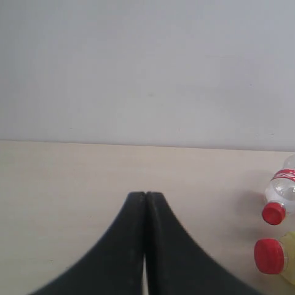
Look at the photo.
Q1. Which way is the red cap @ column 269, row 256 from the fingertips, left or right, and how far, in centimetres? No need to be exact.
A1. Right by 15 centimetres.

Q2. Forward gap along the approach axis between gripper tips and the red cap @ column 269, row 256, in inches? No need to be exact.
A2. 8 inches.

